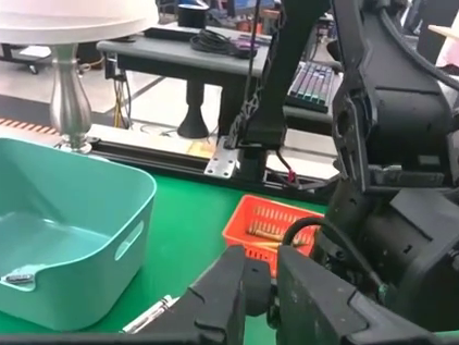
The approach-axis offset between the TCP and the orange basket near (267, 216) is 41 cm.
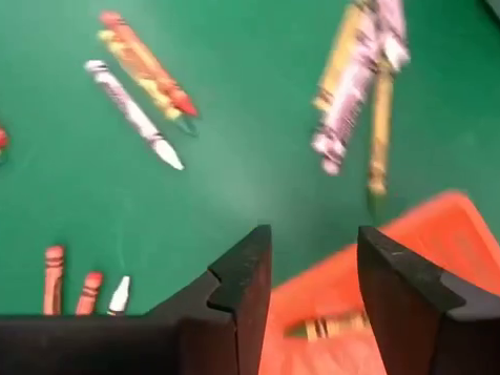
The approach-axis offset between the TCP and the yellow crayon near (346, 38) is 13 cm.
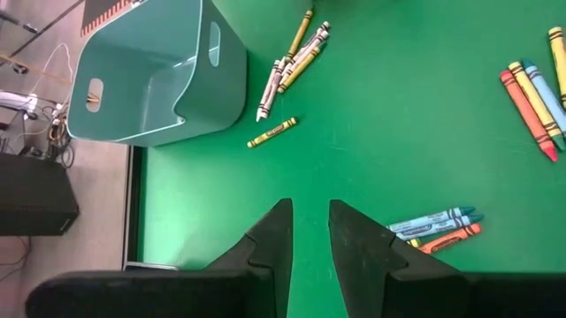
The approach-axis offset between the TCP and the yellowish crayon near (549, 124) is 14 cm.
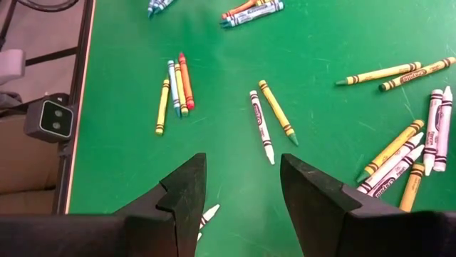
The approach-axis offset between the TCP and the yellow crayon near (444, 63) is 16 cm.
